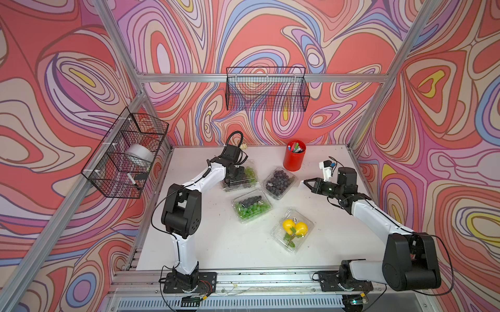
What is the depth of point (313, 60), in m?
0.883
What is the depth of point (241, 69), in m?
0.903
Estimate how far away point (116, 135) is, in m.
0.737
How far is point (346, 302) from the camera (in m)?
0.726
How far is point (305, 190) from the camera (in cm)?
102.4
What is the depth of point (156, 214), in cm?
94.9
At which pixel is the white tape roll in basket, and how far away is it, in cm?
(141, 151), 75.4 cm
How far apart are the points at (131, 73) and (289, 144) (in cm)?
83.5
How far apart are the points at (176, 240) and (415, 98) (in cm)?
103.5
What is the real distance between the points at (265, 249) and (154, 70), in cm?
97.1
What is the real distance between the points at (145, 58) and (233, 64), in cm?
39.5
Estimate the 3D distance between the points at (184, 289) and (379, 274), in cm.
62.5
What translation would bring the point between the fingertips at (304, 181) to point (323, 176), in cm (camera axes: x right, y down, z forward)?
5.6, -3.0, -8.2
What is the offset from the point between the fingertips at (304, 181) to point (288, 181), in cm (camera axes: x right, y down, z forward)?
-4.9, 1.3, 12.4
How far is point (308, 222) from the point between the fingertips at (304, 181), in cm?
18.6
